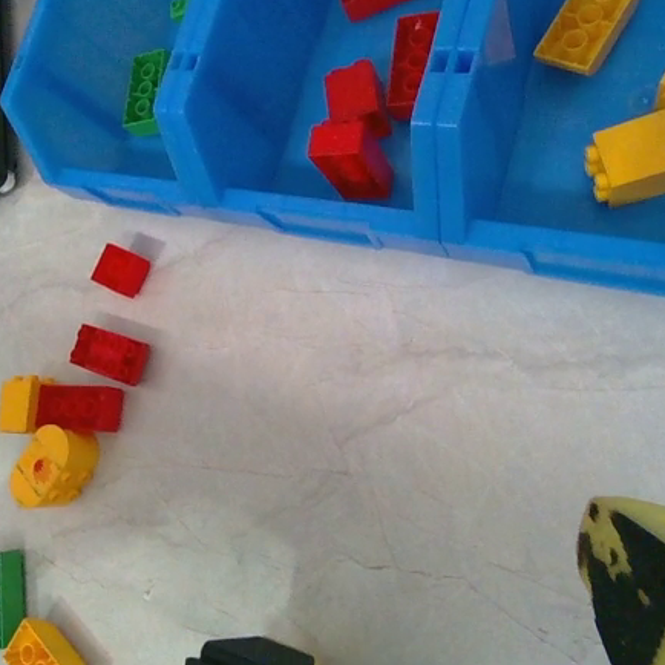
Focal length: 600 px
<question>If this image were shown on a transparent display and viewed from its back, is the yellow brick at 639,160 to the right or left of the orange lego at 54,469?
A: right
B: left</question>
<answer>B</answer>
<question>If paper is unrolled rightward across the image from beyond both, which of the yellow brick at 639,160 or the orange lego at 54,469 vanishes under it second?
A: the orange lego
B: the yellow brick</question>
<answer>B</answer>
